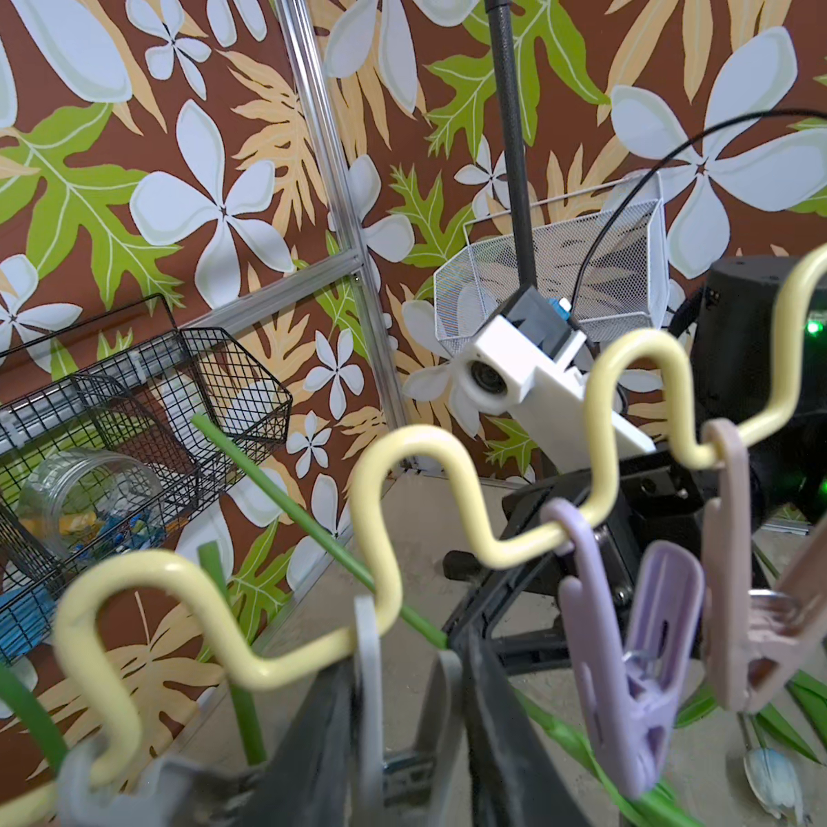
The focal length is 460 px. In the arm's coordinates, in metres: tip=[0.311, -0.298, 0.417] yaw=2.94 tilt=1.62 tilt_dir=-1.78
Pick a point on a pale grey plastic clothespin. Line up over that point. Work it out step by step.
Pale grey plastic clothespin: pixel (402, 782)
Spot straight below the gripper: (414, 668)
Error right in the image ≈ -0.006 m
Error up in the image ≈ -0.011 m
Image right, in the arm's axes = (cos(yaw), sin(yaw)) = (cos(2.94), sin(2.94)) = (-0.980, 0.200)
Image up, in the arm's axes = (-sin(yaw), cos(yaw)) = (-0.200, -0.980)
Move = error right · image right + error up · image up = -0.006 · (-0.980, 0.200) + (-0.011) · (-0.200, -0.980) = (0.008, 0.010) m
Target = tip + move = (0.311, -0.298) + (0.008, 0.010) = (0.319, -0.288) m
Distance to move = √(0.008² + 0.010²) = 0.013 m
Lined up already (within 0.02 m)? 0.013 < 0.02, so yes
